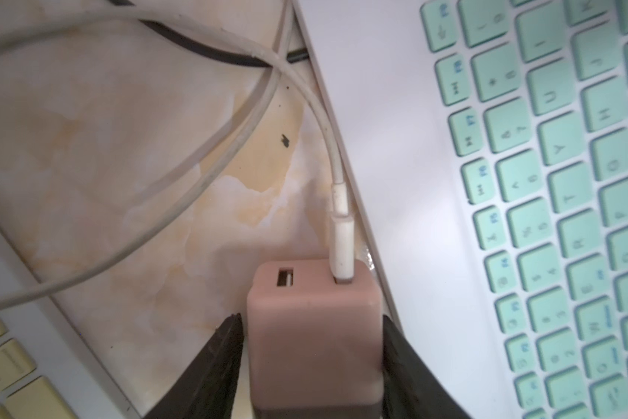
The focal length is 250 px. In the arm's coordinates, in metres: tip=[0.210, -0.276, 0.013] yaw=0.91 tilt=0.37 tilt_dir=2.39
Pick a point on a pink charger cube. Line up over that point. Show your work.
Pink charger cube: pixel (314, 344)
Spot straight below the gripper: (303, 331)
Gap right in the picture ≈ 0.002 m
Gap up in the picture ≈ 0.012 m (measured parallel to the ground, though from here the point appears below the landing spot)
Picture right, in the arm's axes = (cos(yaw), sin(yaw)) = (cos(0.91), sin(0.91)) = (0.614, 0.790)
Picture up, in the arm's axes = (-sin(yaw), cos(yaw)) = (-0.790, 0.614)
Move = gap right · picture right + gap up · picture up = 0.002 · (0.614, 0.790) + 0.012 · (-0.790, 0.614) = (-0.008, 0.009) m
Goal = tip + move = (0.210, -0.276) + (-0.008, 0.009) = (0.202, -0.267) m
Length of the move = √((-0.008)² + 0.009²) = 0.012 m
Already lined up (within 0.02 m)? 0.012 < 0.02, so yes
